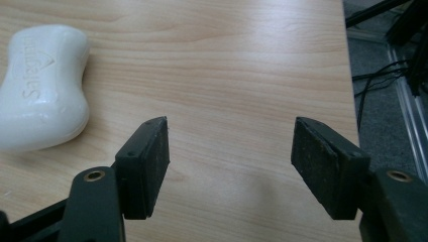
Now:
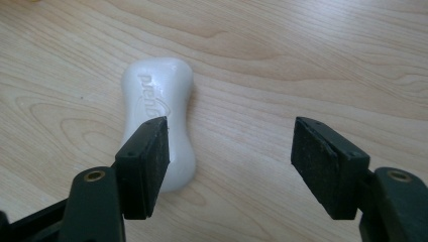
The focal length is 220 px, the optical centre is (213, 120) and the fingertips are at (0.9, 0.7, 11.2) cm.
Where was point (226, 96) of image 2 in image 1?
[129, 61]
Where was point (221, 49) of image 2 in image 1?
[124, 28]
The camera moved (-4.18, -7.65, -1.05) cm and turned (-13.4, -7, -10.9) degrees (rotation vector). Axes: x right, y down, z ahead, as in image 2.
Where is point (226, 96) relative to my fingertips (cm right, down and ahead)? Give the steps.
In image 1: (129, 61)
Lens distortion: small
Without the rotation = (129, 61) rotated by (13.4, 7, 10.9) degrees = (170, -9)
Parallax in y = -9 - 96 = -105 px
Pixels from centre = -9 - 120 = -129 px
Depth = (focal length · move down - pixels from centre · move ahead) / parallax = (220 · (-7.65) - (-129) · (-1.05)) / (-105) = (-1683 - 135.45) / (-105) = -1818.45 / (-105) = 17.3 cm
Right of the camera = (x - centre x) · depth / focal length = (226 - 213) · 17.3 / 220 = 1.0 cm
Down from the camera = (y - centre y) · depth / focal length = (96 - 120) · 17.3 / 220 = -1.9 cm
Offset = (right, down, depth) - fingertips = (1.0, -1.9, 17.3) - (0.9, 0.7, 11.2) = (0.1, -2.6, 6.1) cm
Between the fingers? no
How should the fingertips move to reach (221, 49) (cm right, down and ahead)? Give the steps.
In image 1: (124, 28)
Lens distortion: small
Without the rotation = (124, 28) rotated by (13.4, 7, 10.9) degrees = (169, -50)
Parallax in y = -50 - 49 = -99 px
Pixels from centre = -50 - 120 = -170 px
Depth = (focal length · move down - pixels from centre · move ahead) / parallax = (220 · (-7.65) - (-170) · (-1.05)) / (-99) = (-1683 - 178.5) / (-99) = -1861.5 / (-99) = 18.8 cm
Right of the camera = (x - centre x) · depth / focal length = (221 - 213) · 18.8 / 220 = 0.7 cm
Down from the camera = (y - centre y) · depth / focal length = (49 - 120) · 18.8 / 220 = -6.1 cm
Offset = (right, down, depth) - fingertips = (0.7, -6.1, 18.8) - (0.9, 0.7, 11.2) = (-0.2, -6.8, 7.6) cm
Between the fingers? no
